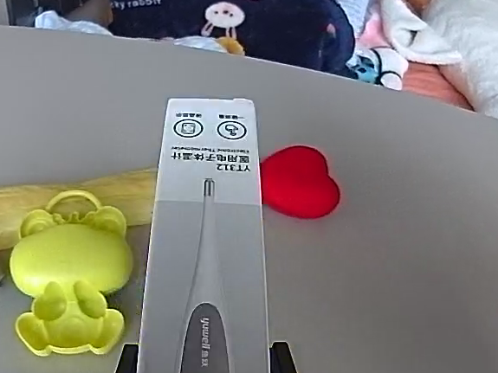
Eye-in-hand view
If I nudge the yellow-green toy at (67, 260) closer to the red heart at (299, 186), which way does it travel in the photo, left or right? -> right
If every pixel's x is replaced by the image width minus x, which side of the red heart does the yellow-green toy land on, right or left? -> right
